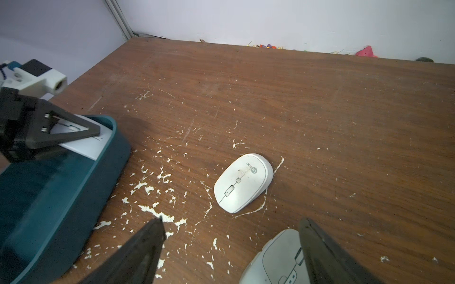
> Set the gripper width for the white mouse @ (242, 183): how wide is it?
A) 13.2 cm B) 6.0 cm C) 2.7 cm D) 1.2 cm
B
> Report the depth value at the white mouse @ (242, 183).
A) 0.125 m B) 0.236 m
B
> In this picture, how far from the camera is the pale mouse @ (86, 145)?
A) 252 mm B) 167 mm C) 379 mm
A
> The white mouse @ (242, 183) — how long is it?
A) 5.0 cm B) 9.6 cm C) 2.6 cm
B
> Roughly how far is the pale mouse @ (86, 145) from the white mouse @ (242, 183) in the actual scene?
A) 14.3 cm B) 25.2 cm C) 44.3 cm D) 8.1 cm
B
